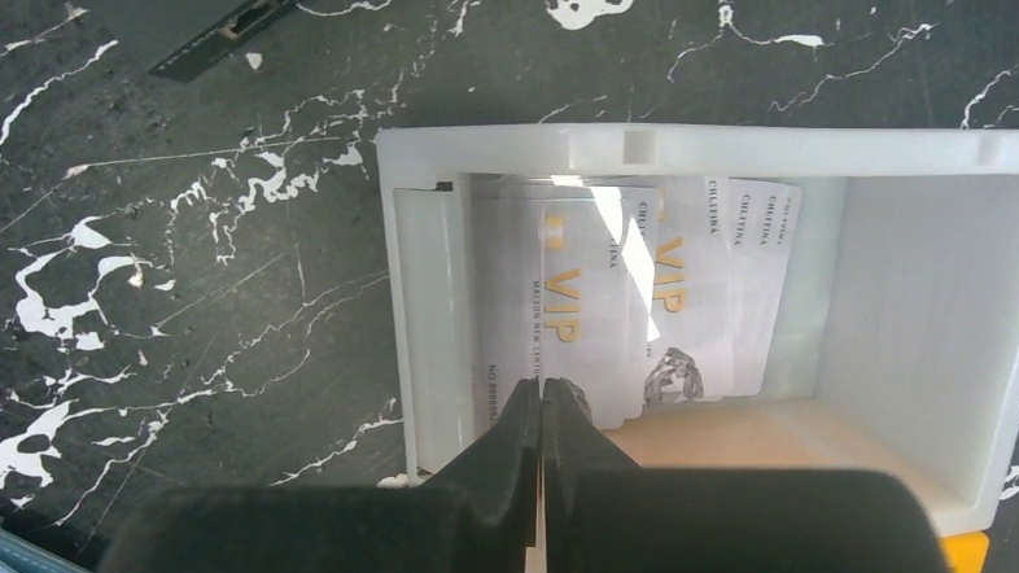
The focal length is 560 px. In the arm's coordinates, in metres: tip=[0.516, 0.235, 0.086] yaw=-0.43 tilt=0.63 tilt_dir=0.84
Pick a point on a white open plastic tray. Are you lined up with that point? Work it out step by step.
White open plastic tray: pixel (947, 324)
Where the gripper would land, going straight down: (512, 333)
Offset right in the picture ≈ 0.130 m
Offset up in the picture ≈ 0.010 m
Picture right, in the arm's axes = (cos(yaw), sin(yaw)) = (cos(-0.43), sin(-0.43)) = (0.909, -0.417)
Picture up, in the arm's axes = (-sin(yaw), cos(yaw)) = (0.417, 0.909)
Move = offset right × picture right + offset up × picture up = 0.130 × (0.909, -0.417) + 0.010 × (0.417, 0.909) = (0.122, -0.045) m
Target = tip + move = (0.516, 0.235) + (0.122, -0.045) = (0.638, 0.190) m
Distance to move = √(0.122² + (-0.045)²) = 0.130 m
Lined up (within 0.02 m)? 0.130 ≥ 0.02, so no
